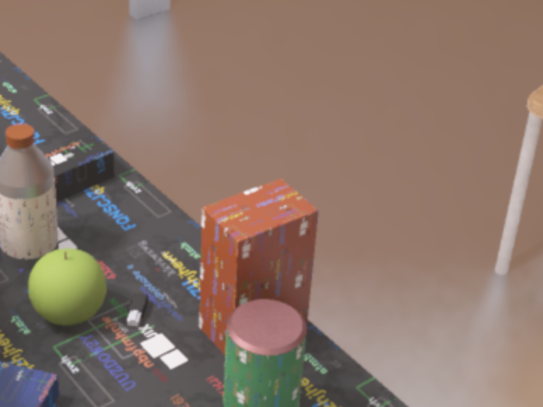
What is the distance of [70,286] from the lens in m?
1.14

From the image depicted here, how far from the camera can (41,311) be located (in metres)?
1.16

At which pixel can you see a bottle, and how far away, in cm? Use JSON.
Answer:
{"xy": [24, 200], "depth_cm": 119.8}

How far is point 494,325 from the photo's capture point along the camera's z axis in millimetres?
2493

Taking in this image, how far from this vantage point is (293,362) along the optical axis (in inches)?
40.99

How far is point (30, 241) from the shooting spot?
4.041 feet

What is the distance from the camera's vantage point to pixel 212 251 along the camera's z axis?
111.4 centimetres
